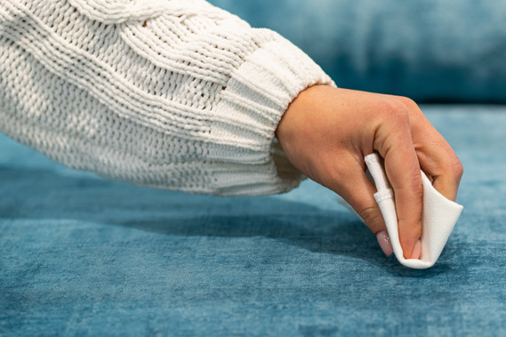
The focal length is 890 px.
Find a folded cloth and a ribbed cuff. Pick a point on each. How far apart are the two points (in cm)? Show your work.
Folded cloth: at (430, 216), depth ≈ 46.5 cm
Ribbed cuff: at (265, 114), depth ≈ 48.5 cm
Gap in the image plane ≈ 10.4 cm
Depth gap = 48.5 - 46.5 = 2.0 cm
Total distance = sqrt(gap in the image plane^2 + depth gap^2) = sqrt(10.4^2 + 2.0^2) = 10.6 cm
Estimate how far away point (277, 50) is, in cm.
49.6
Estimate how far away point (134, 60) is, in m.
0.499
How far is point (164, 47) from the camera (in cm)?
49.3
